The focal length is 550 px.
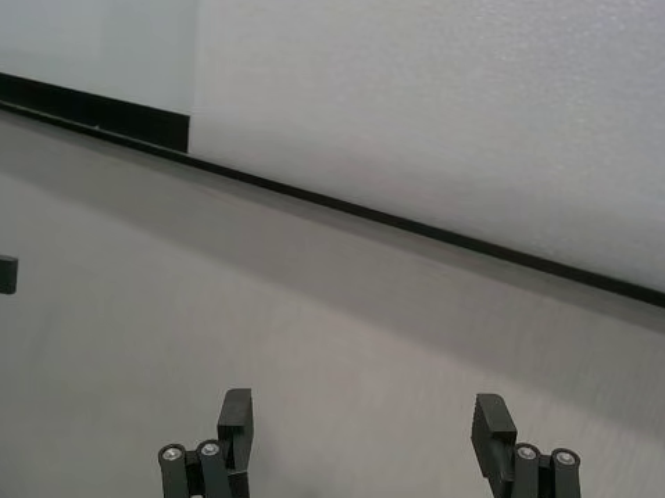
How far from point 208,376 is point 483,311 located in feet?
1.391

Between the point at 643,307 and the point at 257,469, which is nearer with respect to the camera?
the point at 643,307

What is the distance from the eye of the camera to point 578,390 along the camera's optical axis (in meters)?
0.488

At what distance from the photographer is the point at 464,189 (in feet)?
1.632

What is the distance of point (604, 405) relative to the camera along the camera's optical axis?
47.9 cm

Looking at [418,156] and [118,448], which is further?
[118,448]

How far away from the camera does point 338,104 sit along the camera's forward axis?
0.547 m

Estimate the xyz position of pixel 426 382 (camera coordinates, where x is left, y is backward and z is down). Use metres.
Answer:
(-0.099, -0.571, 0.140)

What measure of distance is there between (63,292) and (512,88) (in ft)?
2.761

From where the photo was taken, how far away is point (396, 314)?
1.899 ft

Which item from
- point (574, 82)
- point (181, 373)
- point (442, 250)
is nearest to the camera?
point (574, 82)

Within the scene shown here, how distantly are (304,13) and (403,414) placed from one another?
429 mm

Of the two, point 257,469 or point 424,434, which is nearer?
point 424,434

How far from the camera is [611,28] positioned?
0.410m

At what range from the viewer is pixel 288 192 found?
602 millimetres

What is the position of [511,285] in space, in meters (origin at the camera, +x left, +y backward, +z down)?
(-0.165, -0.506, 0.033)

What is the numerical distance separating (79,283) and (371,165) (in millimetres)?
631

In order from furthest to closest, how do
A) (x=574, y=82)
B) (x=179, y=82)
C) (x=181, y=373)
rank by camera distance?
1. (x=181, y=373)
2. (x=179, y=82)
3. (x=574, y=82)

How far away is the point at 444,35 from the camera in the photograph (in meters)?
0.478

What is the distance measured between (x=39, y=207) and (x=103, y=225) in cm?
19.7

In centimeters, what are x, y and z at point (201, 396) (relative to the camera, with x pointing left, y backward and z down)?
(19.0, -78.9, 21.4)

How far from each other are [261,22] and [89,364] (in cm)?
68.8

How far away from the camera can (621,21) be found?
406 millimetres
